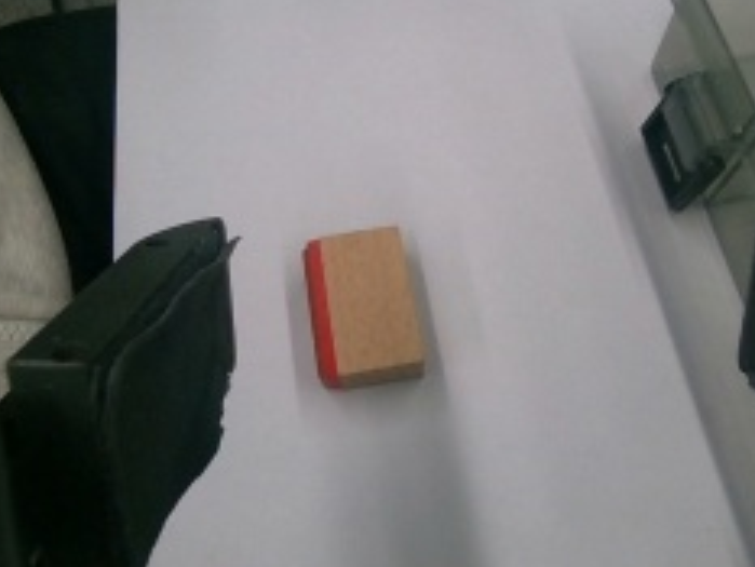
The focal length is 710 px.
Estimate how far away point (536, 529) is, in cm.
16.0
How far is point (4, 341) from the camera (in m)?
0.224
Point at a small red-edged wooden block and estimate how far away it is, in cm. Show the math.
Position in the image: (364, 309)
Edge pixels: (352, 235), (374, 379)
Size in pixels = √((374 - 352)² + (379 - 235)²) = 146 px
Actual size ≈ 3.5 cm
Distance = focal length · actual size / size in pixels = 710 · 3.5 / 146 = 17.0 cm
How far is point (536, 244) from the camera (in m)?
0.190
